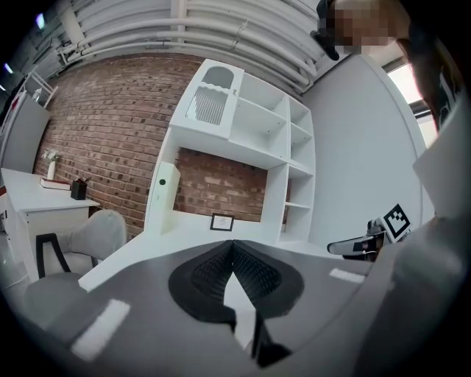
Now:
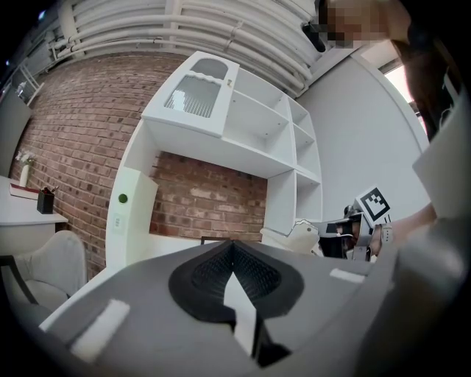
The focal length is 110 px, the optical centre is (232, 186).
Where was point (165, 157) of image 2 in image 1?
[184, 152]
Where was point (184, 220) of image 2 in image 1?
[199, 201]
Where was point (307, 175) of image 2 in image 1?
[301, 168]
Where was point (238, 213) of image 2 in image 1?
[242, 197]
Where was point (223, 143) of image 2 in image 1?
[230, 144]
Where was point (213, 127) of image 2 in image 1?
[222, 132]
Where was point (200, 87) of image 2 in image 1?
[211, 96]
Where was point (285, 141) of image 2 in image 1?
[283, 139]
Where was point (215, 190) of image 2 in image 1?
[224, 178]
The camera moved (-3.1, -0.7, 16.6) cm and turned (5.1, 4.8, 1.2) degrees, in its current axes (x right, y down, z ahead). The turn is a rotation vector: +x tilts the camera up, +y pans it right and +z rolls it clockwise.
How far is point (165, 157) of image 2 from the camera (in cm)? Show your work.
In image 1: (184, 152)
Lens distortion: too large to triangulate
Depth by eye: about 58.2 cm
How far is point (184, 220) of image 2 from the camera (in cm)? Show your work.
In image 1: (199, 201)
Lens distortion: small
With the camera's turn undone = (199, 201) rotated by (-5.1, -4.8, -1.2) degrees = (188, 213)
Parallax in y = 213 - 220 = -7 px, too small to triangulate
Depth by eye: about 57.5 cm
